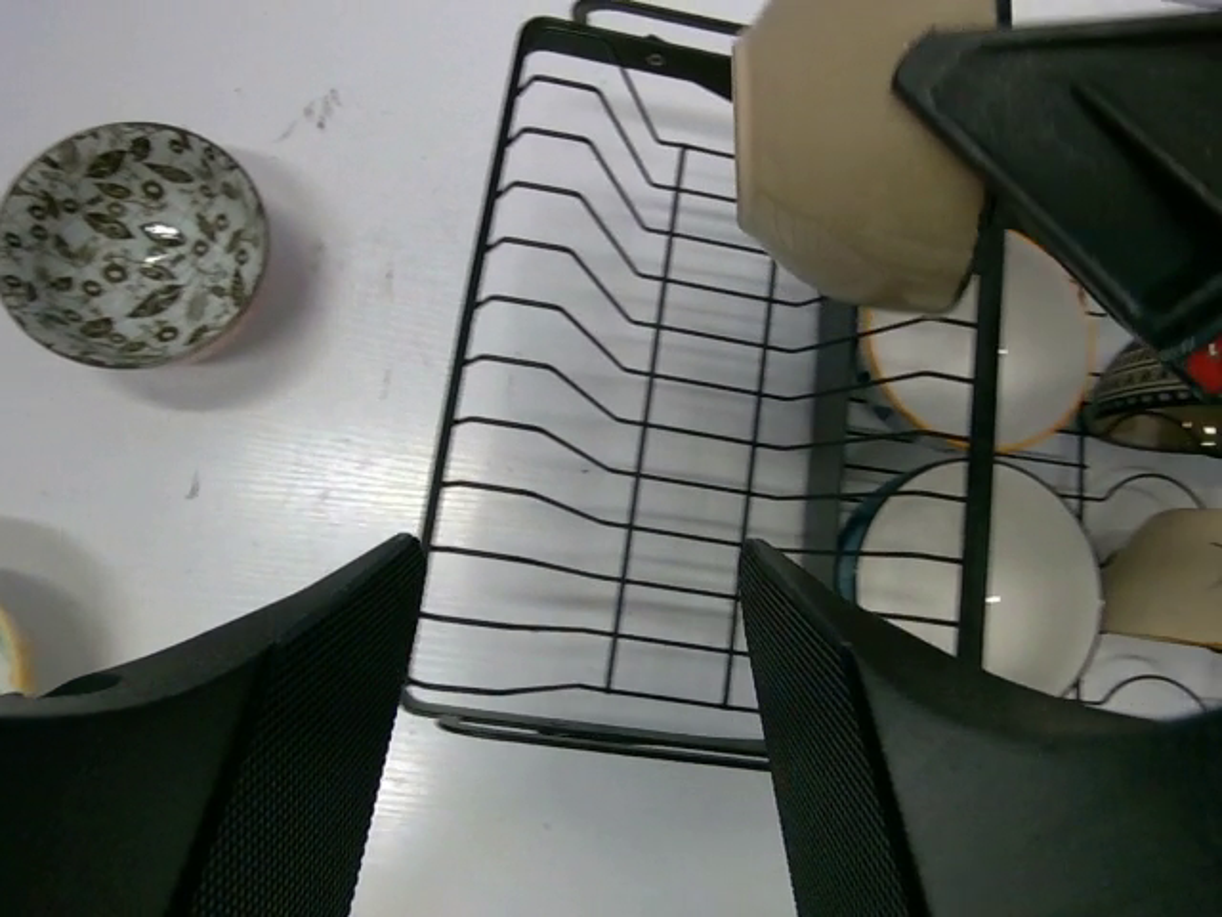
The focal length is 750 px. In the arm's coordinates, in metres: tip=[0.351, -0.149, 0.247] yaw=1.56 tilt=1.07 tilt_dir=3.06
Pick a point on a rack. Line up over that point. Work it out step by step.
Rack: pixel (659, 400)
Going straight down, the gripper lands at: (537, 582)
Gap right in the image ≈ 0.063 m
Gap up in the image ≈ 0.099 m
Image right, in the arm's axes = (cos(yaw), sin(yaw)) = (cos(1.56), sin(1.56)) = (0.011, 1.000)
Image up, in the arm's axes = (-sin(yaw), cos(yaw)) = (-1.000, 0.011)
Move = gap right × image right + gap up × image up = 0.063 × (0.011, 1.000) + 0.099 × (-1.000, 0.011) = (-0.098, 0.064) m
Goal = tip + move = (0.351, -0.149) + (-0.098, 0.064) = (0.253, -0.085) m
Distance to move = √((-0.098)² + 0.064²) = 0.117 m
Lined up before the move (within 0.02 m)? 0.117 ≥ 0.02, so no
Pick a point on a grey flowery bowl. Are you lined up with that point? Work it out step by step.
Grey flowery bowl: pixel (134, 228)
Going straight down, the gripper lands at: (537, 582)
Gap right in the image ≈ -0.209 m
Gap up in the image ≈ 0.171 m
Image right, in the arm's axes = (cos(yaw), sin(yaw)) = (cos(1.56), sin(1.56)) = (0.011, 1.000)
Image up, in the arm's axes = (-sin(yaw), cos(yaw)) = (-1.000, 0.011)
Move = gap right × image right + gap up × image up = -0.209 × (0.011, 1.000) + 0.171 × (-1.000, 0.011) = (-0.173, -0.207) m
Goal = tip + move = (0.351, -0.149) + (-0.173, -0.207) = (0.178, -0.356) m
Distance to move = √((-0.173)² + (-0.207)²) = 0.270 m
Lined up (within 0.02 m)? 0.270 ≥ 0.02, so no
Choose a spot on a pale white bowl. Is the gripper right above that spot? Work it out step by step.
Pale white bowl: pixel (1045, 323)
Going straight down, the gripper lands at: (537, 582)
Gap right in the image ≈ 0.236 m
Gap up in the image ≈ 0.125 m
Image right, in the arm's axes = (cos(yaw), sin(yaw)) = (cos(1.56), sin(1.56)) = (0.011, 1.000)
Image up, in the arm's axes = (-sin(yaw), cos(yaw)) = (-1.000, 0.011)
Move = gap right × image right + gap up × image up = 0.236 × (0.011, 1.000) + 0.125 × (-1.000, 0.011) = (-0.122, 0.237) m
Goal = tip + move = (0.351, -0.149) + (-0.122, 0.237) = (0.229, 0.088) m
Distance to move = √((-0.122)² + 0.237²) = 0.267 m
Lined up (within 0.02 m)? 0.267 ≥ 0.02, so no
